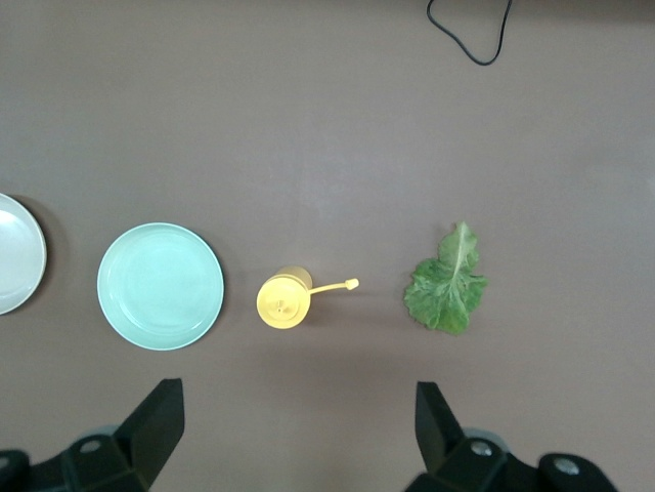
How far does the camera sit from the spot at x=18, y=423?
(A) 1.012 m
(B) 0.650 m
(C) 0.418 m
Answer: (B) 0.650 m
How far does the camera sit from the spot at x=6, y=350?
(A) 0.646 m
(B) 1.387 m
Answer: (A) 0.646 m
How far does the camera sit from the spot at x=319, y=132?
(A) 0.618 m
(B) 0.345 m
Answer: (A) 0.618 m
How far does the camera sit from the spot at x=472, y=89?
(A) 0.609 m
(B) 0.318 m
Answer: (A) 0.609 m
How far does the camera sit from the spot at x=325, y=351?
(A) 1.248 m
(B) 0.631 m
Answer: (B) 0.631 m
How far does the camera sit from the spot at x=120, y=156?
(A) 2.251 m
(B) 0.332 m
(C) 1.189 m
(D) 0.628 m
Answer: (D) 0.628 m
